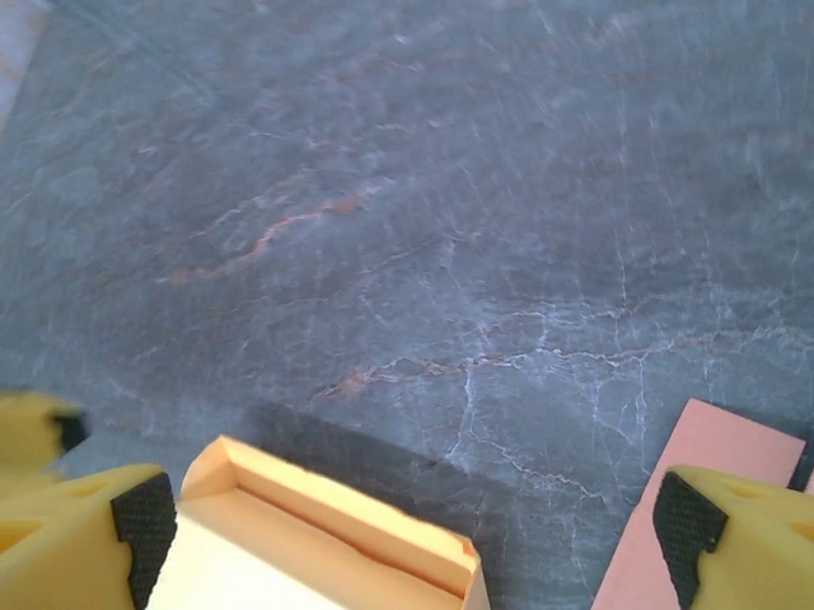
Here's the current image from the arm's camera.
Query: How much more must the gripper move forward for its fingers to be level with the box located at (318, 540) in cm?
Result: 8.2
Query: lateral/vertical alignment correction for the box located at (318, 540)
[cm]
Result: left 4.2; down 12.0
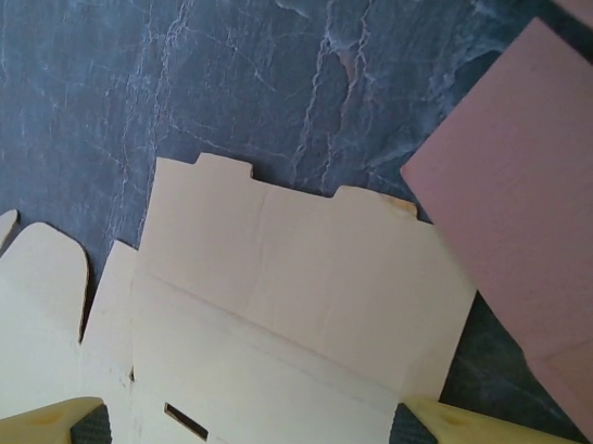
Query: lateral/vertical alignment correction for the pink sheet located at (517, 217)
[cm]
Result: right 4.6; up 4.7
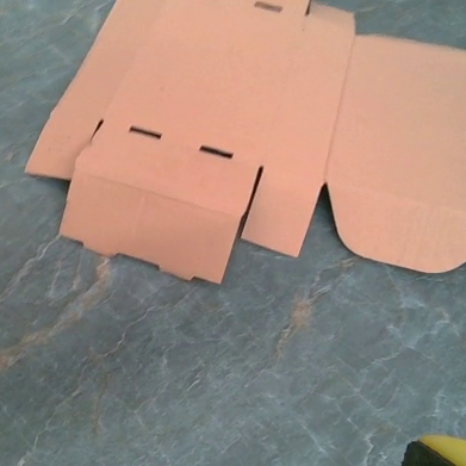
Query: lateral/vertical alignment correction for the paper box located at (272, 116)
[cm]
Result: right 6.0; up 3.8
